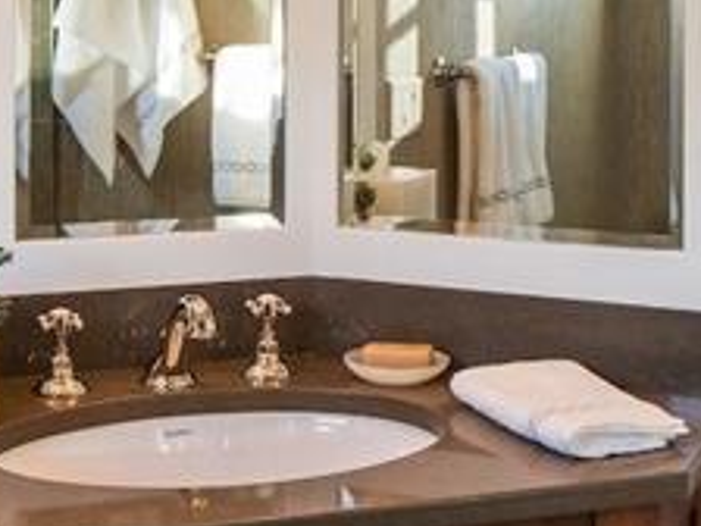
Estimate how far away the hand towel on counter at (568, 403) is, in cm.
191.7
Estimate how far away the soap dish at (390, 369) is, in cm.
221.3
